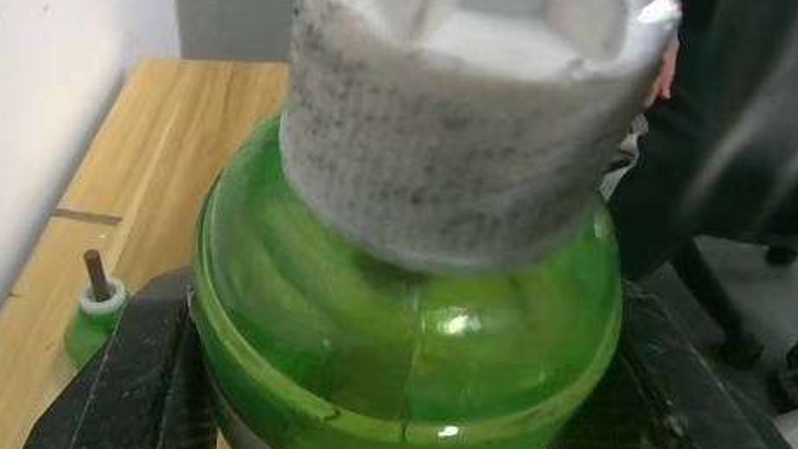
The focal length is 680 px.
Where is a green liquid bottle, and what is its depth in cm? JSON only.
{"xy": [384, 391], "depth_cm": 5.6}
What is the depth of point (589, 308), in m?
0.061
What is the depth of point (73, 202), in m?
0.432
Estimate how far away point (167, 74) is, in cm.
57.1
